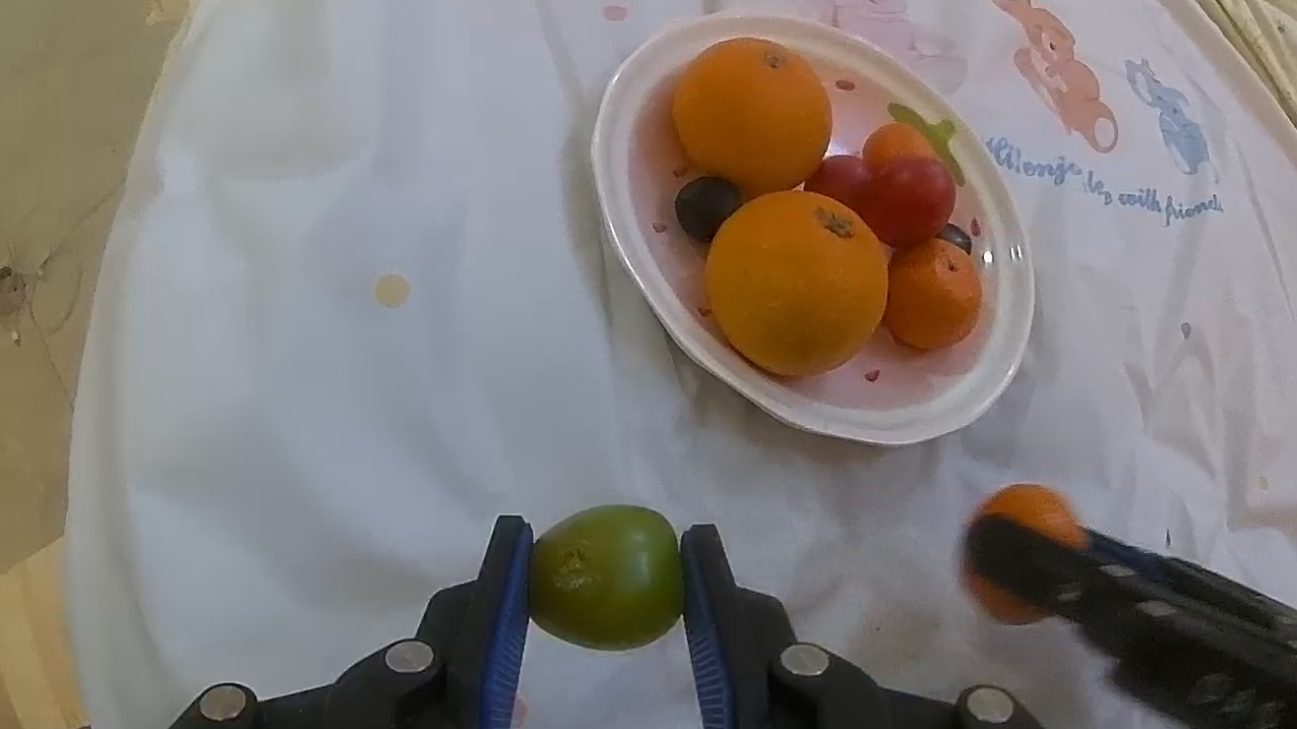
[request] For my lab report, what is the width of the orange at x=794, y=268? (in centimetres) Digits only.
[reply] 5.9
[request] For this photo, is the white cloth at x=382, y=84 or the green fruit at x=608, y=585 closer to the camera?
[reply] green fruit
